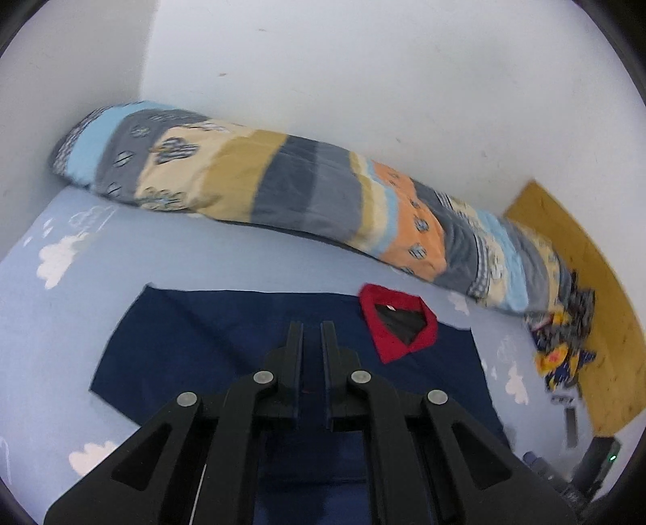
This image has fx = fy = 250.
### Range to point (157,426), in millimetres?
48 mm

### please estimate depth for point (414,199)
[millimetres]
594 mm

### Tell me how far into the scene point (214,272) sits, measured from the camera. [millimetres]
406 mm

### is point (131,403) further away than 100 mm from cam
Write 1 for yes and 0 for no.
1

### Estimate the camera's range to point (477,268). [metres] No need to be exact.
0.57 m

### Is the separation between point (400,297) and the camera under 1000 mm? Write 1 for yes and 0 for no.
1

